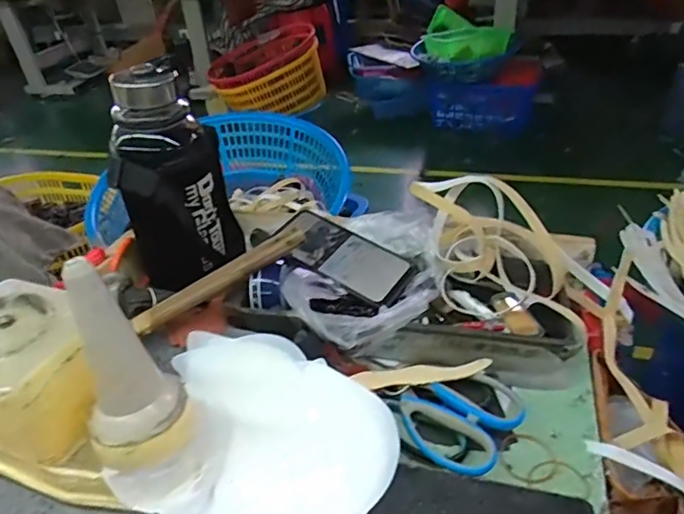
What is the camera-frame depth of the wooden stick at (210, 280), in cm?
53.1
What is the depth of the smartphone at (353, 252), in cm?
57.4
